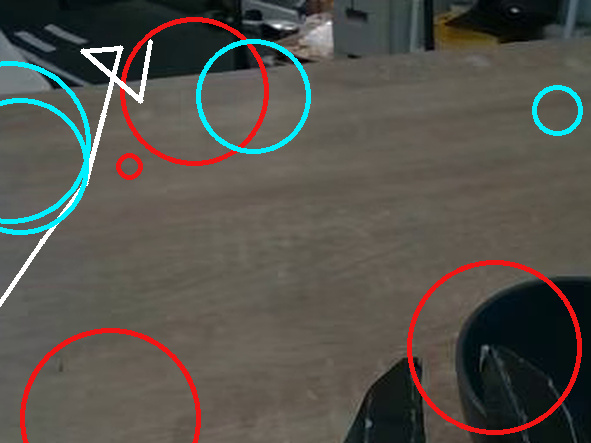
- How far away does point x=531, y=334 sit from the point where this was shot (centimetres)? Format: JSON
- {"result_cm": 26.0}
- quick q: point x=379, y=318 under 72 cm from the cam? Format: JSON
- {"result": true}
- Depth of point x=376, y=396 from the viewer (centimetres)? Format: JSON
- {"result_cm": 8.9}
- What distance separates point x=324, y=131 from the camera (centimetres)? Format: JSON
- {"result_cm": 54.3}
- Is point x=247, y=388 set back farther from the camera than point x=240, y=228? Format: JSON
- {"result": false}
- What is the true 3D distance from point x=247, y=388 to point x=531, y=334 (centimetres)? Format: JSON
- {"result_cm": 12.4}
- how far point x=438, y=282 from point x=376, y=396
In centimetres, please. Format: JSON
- {"result_cm": 28.6}
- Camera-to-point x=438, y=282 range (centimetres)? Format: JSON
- {"result_cm": 36.8}
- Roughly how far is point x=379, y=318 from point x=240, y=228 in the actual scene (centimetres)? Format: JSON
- {"result_cm": 11.9}
